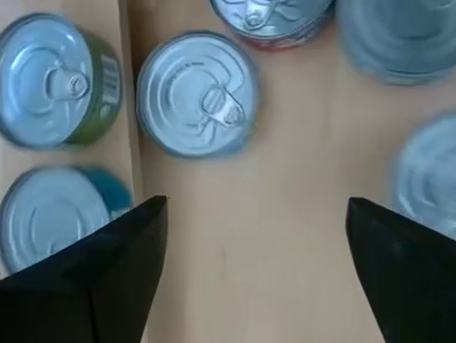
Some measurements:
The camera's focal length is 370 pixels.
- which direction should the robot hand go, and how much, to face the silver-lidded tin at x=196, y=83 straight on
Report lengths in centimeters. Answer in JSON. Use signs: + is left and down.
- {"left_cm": 2.9, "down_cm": -1.3}
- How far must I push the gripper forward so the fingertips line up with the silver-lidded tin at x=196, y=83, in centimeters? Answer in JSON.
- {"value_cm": 15.2}
